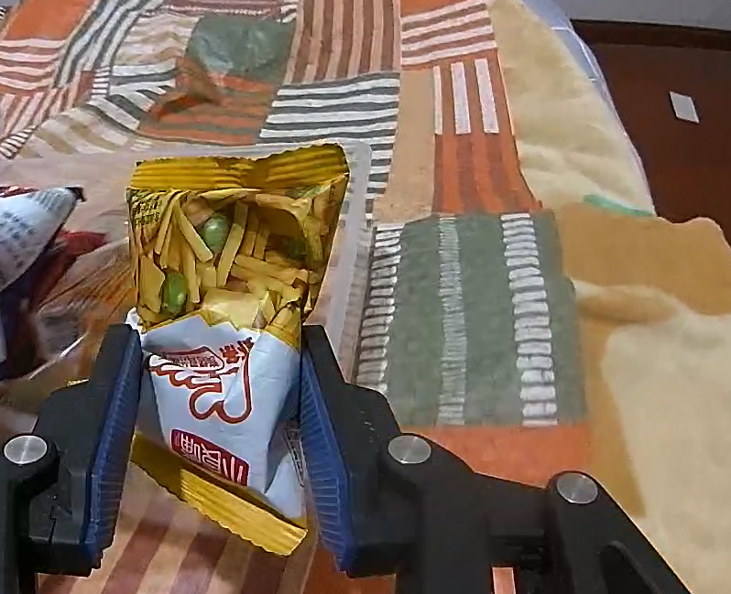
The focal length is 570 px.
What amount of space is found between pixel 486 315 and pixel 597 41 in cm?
173.2

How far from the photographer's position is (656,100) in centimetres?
139.9

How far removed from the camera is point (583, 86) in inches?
18.78

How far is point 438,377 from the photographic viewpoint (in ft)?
0.78

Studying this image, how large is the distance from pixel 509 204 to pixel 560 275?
121mm

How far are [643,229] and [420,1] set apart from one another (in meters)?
0.41

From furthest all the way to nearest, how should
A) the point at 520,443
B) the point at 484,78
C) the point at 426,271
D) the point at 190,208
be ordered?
the point at 484,78
the point at 426,271
the point at 520,443
the point at 190,208

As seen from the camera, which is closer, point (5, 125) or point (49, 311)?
point (49, 311)

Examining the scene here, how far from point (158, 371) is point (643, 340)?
8.61 inches

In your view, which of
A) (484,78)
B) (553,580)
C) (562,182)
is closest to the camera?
(553,580)

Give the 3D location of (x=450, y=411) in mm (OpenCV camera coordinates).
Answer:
(36, 46, 227)

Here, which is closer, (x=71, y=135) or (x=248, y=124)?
(x=71, y=135)

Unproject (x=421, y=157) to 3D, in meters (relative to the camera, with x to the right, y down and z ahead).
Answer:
(0.046, -0.105, 0.428)

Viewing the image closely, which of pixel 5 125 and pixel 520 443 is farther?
pixel 5 125

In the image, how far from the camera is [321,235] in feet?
0.34

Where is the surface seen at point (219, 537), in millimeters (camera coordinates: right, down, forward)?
(-49, 92, 196)

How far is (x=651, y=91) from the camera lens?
1.43 m

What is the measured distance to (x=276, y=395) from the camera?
0.10 m

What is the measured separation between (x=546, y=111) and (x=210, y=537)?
425mm

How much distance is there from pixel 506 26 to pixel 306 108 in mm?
228

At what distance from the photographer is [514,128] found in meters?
0.45

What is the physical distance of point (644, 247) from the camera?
294mm

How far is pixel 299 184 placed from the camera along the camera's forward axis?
10.7cm
